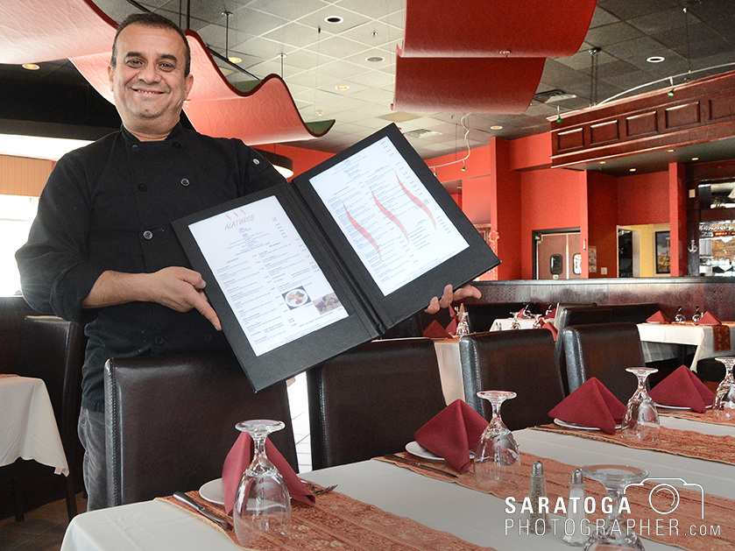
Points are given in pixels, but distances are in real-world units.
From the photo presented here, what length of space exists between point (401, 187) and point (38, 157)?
10457 mm

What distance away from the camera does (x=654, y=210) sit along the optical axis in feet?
34.9

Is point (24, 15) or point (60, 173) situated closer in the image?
point (60, 173)

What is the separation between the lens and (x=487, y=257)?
1.22 meters

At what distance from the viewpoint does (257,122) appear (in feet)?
19.9

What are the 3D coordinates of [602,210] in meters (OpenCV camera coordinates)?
(4.09, -1.13, 10.62)

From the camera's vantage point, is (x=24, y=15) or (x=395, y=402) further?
(x=24, y=15)

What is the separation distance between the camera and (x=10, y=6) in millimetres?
3452

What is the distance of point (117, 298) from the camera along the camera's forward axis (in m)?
1.23

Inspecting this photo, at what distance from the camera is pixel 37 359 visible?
313cm

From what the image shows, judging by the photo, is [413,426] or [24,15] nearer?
[413,426]

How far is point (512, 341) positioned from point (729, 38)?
6.08 meters

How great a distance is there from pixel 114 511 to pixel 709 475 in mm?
1123

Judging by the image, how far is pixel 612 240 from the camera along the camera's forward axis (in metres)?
10.9

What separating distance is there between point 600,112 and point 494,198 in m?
3.10

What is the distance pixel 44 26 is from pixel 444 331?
3295 mm

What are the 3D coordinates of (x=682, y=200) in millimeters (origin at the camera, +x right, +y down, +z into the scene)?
(4930, -1178, 9533)

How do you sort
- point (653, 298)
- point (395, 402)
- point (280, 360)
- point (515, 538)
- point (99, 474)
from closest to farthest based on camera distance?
point (515, 538)
point (280, 360)
point (99, 474)
point (395, 402)
point (653, 298)

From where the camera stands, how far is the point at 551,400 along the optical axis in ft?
6.73

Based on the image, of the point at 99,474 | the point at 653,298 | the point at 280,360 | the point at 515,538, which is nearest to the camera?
the point at 515,538

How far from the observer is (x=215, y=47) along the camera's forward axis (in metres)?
6.71

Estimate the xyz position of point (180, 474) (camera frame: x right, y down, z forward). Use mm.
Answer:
(-399, 426, 1301)

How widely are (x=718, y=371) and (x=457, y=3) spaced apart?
11.2 ft
